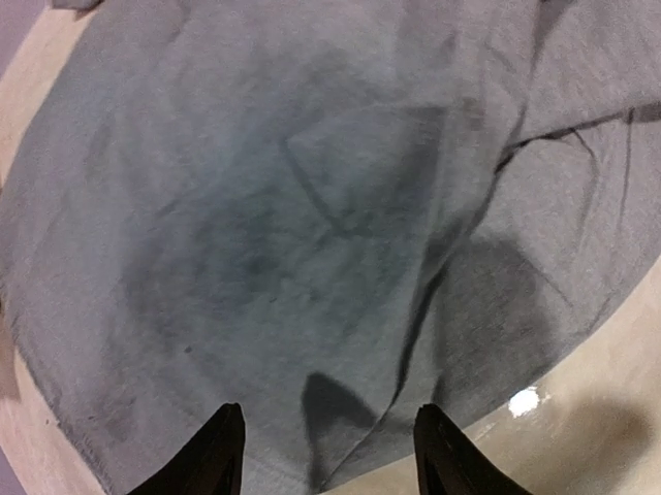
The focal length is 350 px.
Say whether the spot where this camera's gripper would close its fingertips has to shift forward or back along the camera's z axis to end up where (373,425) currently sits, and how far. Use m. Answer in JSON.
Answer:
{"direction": "forward", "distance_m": 0.045}

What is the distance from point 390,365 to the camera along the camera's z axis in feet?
0.444

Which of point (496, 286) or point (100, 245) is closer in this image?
point (496, 286)

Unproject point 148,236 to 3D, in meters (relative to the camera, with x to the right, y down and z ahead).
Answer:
(-0.097, -0.003, 0.172)

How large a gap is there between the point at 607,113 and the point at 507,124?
4.8 centimetres

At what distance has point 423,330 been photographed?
5.21 inches

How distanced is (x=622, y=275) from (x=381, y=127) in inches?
4.78

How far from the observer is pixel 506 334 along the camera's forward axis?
0.405 feet

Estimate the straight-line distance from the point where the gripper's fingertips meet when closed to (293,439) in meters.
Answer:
0.068

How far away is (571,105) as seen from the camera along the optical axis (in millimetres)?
115

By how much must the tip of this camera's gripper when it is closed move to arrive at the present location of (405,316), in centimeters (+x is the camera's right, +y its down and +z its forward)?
(3.0, -2.3, 4.2)

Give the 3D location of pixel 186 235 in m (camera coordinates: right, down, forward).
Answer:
(-0.070, -0.003, 0.164)

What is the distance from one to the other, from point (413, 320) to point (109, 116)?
8.70 inches

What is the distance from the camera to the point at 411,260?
5.30 inches

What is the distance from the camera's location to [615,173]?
0.362 ft

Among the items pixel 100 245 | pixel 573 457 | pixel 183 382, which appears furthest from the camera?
pixel 100 245

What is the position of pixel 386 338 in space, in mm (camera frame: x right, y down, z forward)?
(24, 39, 136)

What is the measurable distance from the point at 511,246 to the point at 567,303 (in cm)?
3.4

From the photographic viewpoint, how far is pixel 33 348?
0.204 metres

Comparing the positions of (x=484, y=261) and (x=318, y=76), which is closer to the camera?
(x=484, y=261)

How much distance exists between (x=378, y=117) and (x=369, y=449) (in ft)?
0.475

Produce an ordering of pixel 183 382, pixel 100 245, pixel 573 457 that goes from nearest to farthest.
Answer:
pixel 573 457 → pixel 183 382 → pixel 100 245

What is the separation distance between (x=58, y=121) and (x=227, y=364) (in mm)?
240

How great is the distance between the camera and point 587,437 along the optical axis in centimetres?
11.4

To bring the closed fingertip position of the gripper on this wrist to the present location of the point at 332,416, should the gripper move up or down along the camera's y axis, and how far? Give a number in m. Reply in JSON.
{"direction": "down", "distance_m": 0.024}

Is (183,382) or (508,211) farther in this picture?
(183,382)

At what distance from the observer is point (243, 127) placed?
6.16 inches
